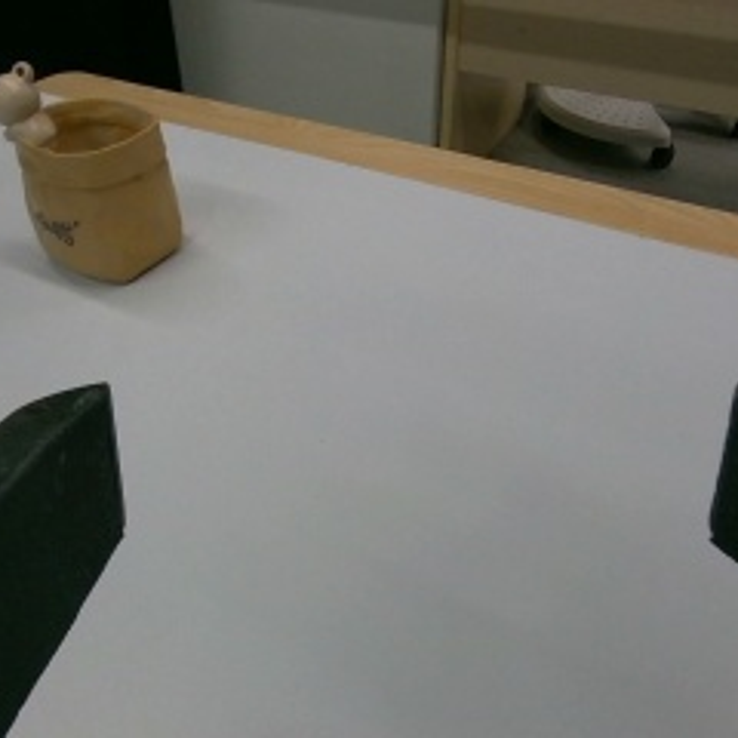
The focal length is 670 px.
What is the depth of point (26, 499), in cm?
6.9
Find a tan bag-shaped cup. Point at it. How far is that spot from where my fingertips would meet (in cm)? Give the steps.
Where the fingertips would meet: at (407, 407), depth ~ 11.2 cm
Tan bag-shaped cup: at (96, 192), depth ~ 33.2 cm
Forward = object depth - fingertip depth = 33.2 - 11.2 = 22.0 cm
Right of the fingertips ~ -13.7 cm
Down from the fingertips ~ -9.5 cm
Straight-line distance = sqrt(forward**2 + right**2 + down**2) = sqrt(22.0**2 + (-13.7)**2 + (-9.5)**2) = 27.6 cm
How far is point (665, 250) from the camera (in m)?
0.384
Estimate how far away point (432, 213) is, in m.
0.421
